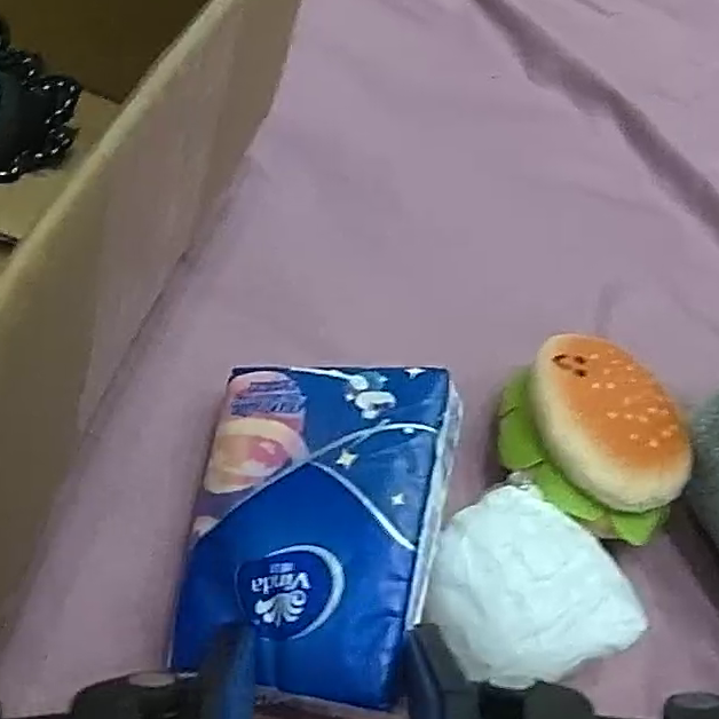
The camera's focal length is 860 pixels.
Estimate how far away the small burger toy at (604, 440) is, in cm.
20.1
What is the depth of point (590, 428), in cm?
18.3
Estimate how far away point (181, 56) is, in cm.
12.1
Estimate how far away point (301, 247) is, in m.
0.227
